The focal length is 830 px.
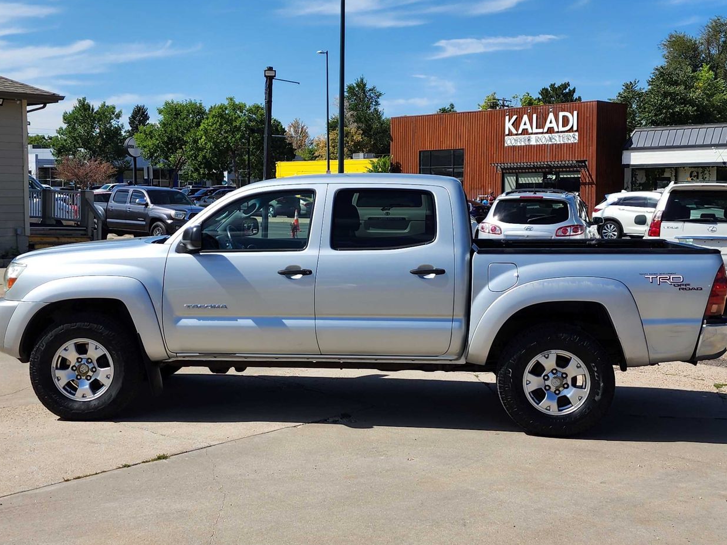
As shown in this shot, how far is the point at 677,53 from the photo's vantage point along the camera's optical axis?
248 ft

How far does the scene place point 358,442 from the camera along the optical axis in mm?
6017

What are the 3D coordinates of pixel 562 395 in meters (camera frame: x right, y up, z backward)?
(1.46, -0.91, -6.14)

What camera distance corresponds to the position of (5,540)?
4243 mm

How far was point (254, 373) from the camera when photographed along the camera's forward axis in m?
8.41

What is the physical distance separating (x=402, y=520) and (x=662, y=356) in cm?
265

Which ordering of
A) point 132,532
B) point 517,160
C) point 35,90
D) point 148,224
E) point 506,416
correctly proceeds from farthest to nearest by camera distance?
point 517,160, point 148,224, point 35,90, point 506,416, point 132,532

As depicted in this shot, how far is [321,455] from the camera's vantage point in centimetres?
569

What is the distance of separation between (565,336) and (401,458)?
4.98ft

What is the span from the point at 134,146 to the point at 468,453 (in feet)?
89.9

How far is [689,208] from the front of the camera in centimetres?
1198

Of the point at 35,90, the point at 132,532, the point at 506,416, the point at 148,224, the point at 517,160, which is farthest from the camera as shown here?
the point at 517,160

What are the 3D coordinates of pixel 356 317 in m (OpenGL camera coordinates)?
(-0.05, -0.34, -6.21)

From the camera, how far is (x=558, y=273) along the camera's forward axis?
605cm

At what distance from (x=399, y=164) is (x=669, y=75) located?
19147mm

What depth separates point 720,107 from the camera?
182 ft

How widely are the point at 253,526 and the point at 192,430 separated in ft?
6.53

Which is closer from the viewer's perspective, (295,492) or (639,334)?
(295,492)

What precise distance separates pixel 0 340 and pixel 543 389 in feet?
13.8

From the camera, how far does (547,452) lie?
5.84 meters

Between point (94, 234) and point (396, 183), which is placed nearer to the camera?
point (396, 183)

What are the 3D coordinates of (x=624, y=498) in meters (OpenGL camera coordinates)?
(1.54, -1.33, -4.92)

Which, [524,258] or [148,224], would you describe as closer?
[524,258]
